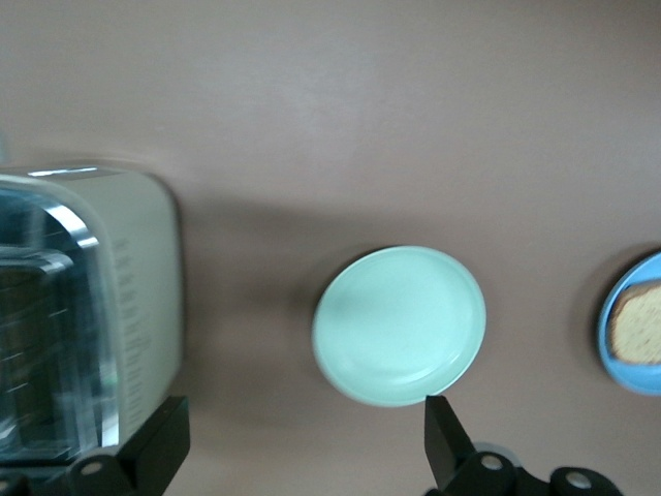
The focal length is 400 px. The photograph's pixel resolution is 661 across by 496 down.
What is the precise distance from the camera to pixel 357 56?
0.406m

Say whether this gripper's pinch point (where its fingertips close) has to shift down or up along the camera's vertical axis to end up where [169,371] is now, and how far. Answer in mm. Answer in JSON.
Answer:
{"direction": "down", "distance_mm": 61}

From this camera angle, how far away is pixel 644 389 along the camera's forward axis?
516mm

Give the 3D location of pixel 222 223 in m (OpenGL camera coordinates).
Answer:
(-0.122, 0.032, -0.438)

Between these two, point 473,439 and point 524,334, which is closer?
point 524,334

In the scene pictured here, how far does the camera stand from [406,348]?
48.8cm

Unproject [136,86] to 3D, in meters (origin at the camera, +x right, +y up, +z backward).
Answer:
(-0.197, 0.166, -0.397)

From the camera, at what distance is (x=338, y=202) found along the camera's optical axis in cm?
44.3

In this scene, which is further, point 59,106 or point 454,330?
point 454,330

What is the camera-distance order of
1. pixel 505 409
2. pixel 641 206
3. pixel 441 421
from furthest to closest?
pixel 505 409
pixel 641 206
pixel 441 421

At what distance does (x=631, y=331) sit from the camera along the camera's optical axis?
49.2 cm

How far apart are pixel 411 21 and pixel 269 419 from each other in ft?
1.588

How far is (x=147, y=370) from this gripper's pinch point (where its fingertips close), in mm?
238

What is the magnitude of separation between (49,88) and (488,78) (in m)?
0.446

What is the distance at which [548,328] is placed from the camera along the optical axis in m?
0.504

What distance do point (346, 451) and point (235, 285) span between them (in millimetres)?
268

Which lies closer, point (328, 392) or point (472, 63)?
point (472, 63)

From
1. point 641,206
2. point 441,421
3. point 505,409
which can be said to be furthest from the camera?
point 505,409

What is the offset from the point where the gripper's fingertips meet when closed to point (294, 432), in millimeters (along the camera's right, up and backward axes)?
(-40, -169, -349)

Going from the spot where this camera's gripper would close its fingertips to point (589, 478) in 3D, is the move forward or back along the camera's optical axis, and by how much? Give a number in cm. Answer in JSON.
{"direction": "back", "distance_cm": 7.1}

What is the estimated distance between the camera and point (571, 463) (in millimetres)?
562

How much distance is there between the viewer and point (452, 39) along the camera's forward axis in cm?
40.9

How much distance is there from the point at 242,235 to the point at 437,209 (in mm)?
221

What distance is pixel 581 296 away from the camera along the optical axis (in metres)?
0.496

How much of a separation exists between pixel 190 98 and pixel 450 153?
28.0cm

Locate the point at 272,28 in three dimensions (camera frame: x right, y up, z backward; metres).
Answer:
(-0.061, 0.222, -0.393)

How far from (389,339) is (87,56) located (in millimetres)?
438
